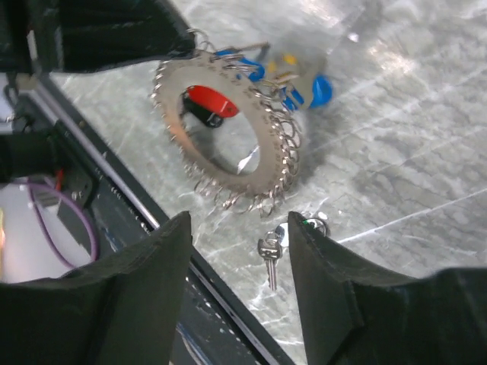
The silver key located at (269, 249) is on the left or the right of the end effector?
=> Right
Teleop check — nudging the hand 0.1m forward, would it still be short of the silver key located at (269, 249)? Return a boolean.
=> False
